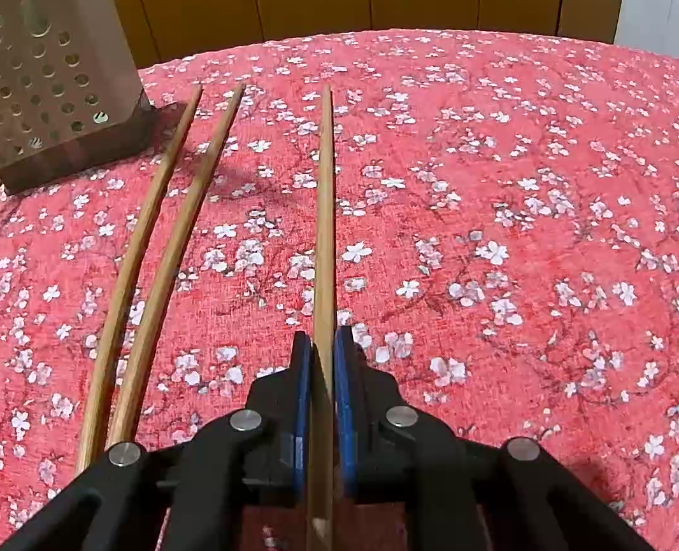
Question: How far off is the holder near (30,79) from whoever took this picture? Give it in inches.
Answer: 5.9 inches

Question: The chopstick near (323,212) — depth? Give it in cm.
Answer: 16.6 centimetres

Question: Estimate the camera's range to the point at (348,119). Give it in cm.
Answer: 21.3 centimetres

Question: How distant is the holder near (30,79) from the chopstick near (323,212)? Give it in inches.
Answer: 7.5 inches

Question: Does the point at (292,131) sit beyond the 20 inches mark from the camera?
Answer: nope

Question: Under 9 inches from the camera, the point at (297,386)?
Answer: yep

